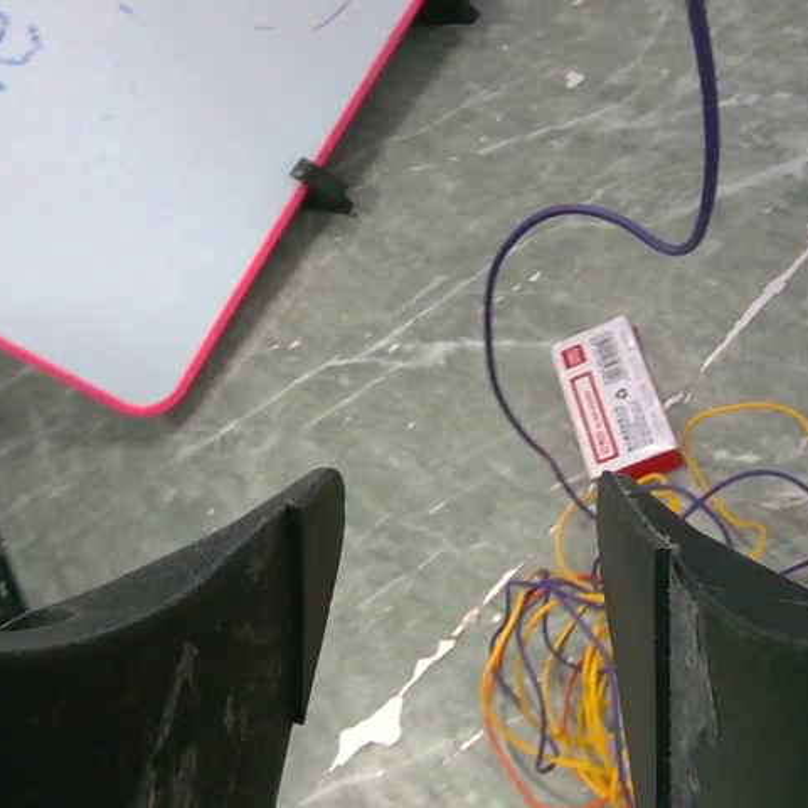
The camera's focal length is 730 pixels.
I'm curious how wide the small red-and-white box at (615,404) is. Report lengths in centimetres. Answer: 3.7 cm.
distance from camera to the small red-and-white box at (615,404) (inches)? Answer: 12.1 in.
